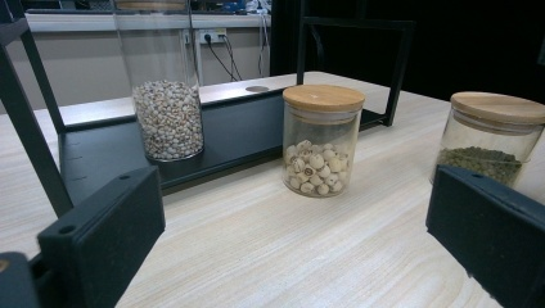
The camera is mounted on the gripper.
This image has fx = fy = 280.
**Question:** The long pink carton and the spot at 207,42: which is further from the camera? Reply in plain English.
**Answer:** The camera can't see the long pink carton from here.

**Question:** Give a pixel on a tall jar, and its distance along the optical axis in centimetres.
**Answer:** 167,96, 27cm

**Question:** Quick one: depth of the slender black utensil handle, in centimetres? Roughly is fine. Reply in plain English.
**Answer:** I don't see any slender black utensil handle in this image.

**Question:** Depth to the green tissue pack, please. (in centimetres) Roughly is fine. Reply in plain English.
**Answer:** I don't see the green tissue pack anywhere in the frame.

